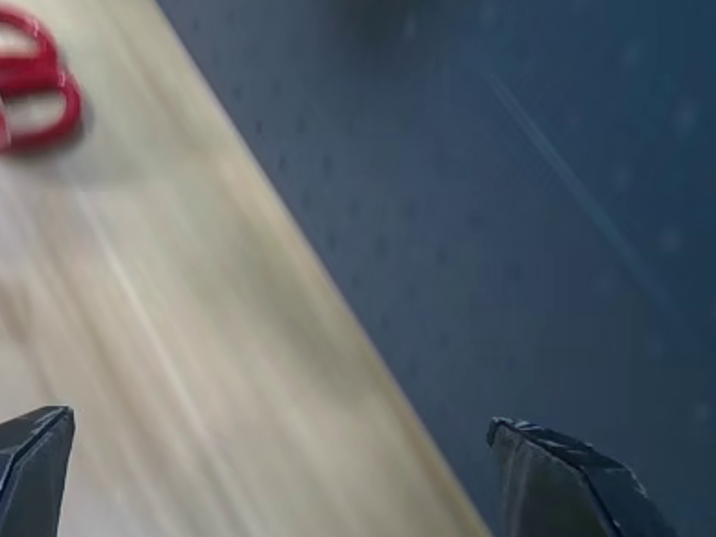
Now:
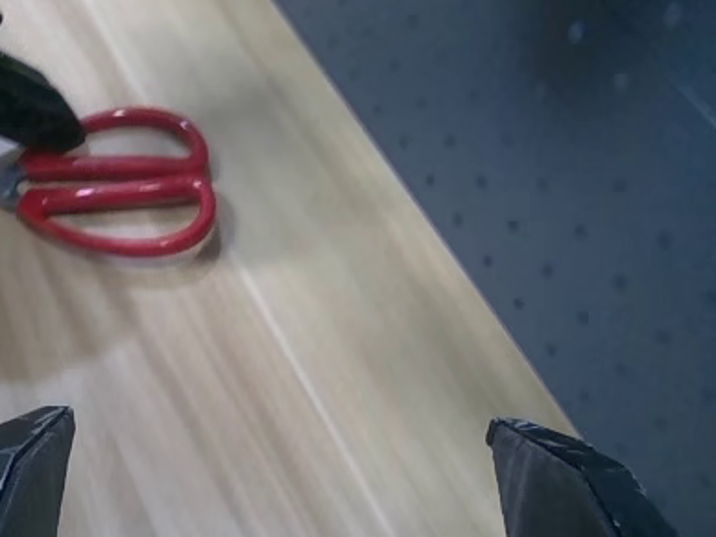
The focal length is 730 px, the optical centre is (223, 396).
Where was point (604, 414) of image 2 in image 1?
[398, 336]
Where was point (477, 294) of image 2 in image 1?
[296, 231]
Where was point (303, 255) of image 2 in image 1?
[136, 181]
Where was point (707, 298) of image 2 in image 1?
[476, 219]
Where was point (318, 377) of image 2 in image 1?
[142, 289]
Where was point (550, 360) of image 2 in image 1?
[356, 290]
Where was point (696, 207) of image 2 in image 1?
[467, 137]
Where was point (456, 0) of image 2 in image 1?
out of view
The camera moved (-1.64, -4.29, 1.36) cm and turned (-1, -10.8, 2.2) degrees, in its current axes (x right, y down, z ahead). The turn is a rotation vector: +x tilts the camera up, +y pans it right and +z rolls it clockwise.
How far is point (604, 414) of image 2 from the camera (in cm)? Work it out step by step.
In image 1: (398, 336)
Lens distortion: small
With the camera's turn undone = (398, 336) rotated by (1, 10.8, -2.2) degrees = (550, 309)
Shift in y = 309 - 414 = -105 px
Pixels from centre = 309 - 396 = -87 px
Depth = (focal length * move down - pixels from centre * move ahead) / shift = (730 * (-4.29) - (-87) * 1.36) / (-105) = (-3131.7 - (-118.32)) / (-105) = -3013.38 / (-105) = 28.7 cm
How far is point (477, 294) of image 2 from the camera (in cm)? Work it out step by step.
In image 1: (296, 231)
Lens distortion: small
With the camera's turn undone = (296, 231) rotated by (1, 10.8, -2.2) degrees = (433, 206)
Shift in y = 206 - 294 = -88 px
Pixels from centre = 206 - 396 = -190 px
Depth = (focal length * move down - pixels from centre * move ahead) / shift = (730 * (-4.29) - (-190) * 1.36) / (-88) = (-3131.7 - (-258.4)) / (-88) = -2873.3 / (-88) = 32.7 cm
